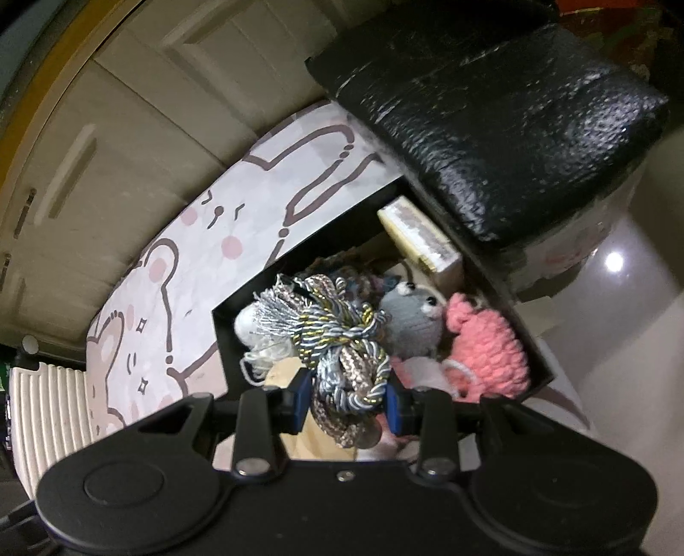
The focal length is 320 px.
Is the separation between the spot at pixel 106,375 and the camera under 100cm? Yes.
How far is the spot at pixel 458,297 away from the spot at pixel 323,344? Approximately 10.6cm.
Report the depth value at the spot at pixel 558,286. Approximately 35.8cm.
